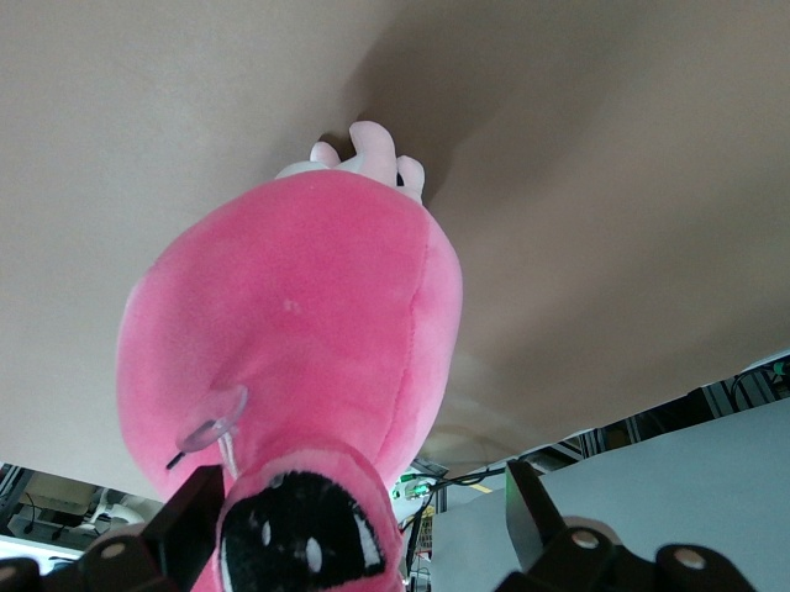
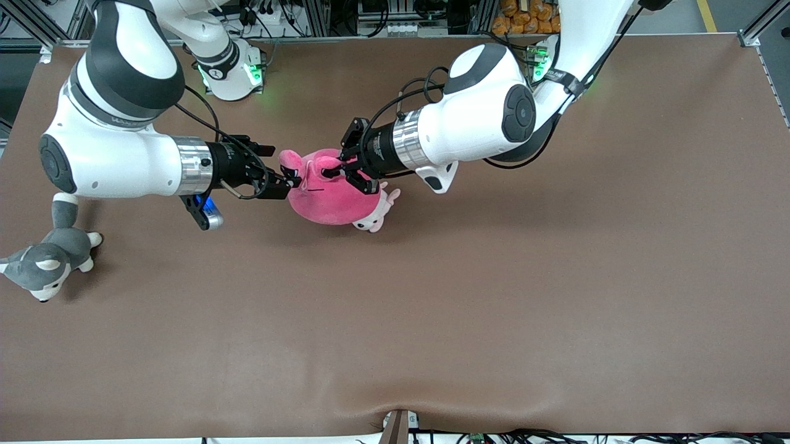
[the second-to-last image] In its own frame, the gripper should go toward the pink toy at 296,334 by 1.0 inches left and 1.8 inches up.
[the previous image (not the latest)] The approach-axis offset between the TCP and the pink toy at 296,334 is 0.6 inches.
